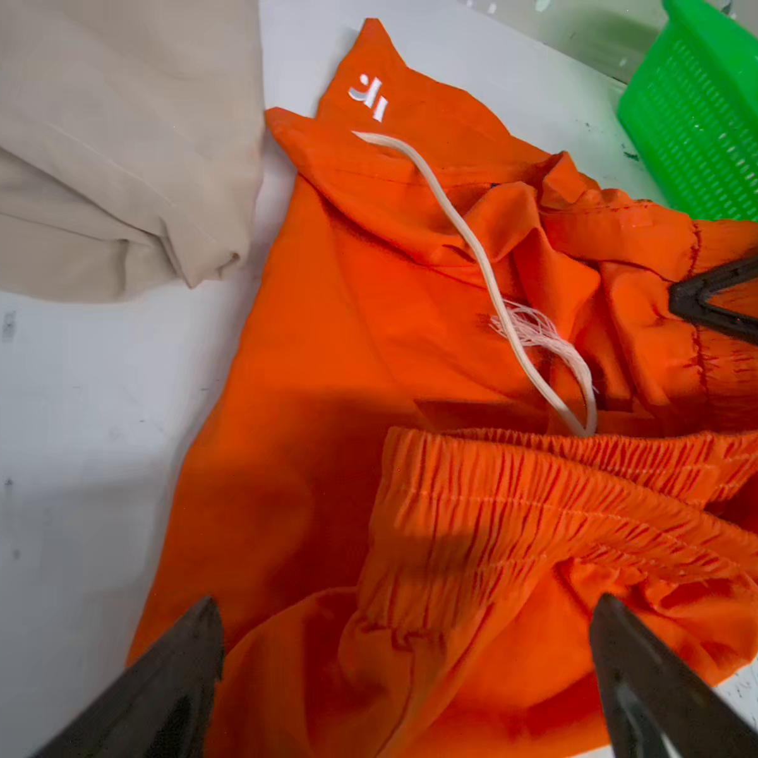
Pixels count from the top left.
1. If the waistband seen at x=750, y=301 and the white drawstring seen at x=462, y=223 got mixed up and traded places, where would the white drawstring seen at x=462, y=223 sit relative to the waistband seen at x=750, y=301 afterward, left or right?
right
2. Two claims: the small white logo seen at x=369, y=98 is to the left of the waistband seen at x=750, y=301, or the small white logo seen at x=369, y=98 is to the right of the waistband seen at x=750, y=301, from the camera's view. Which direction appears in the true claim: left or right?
left
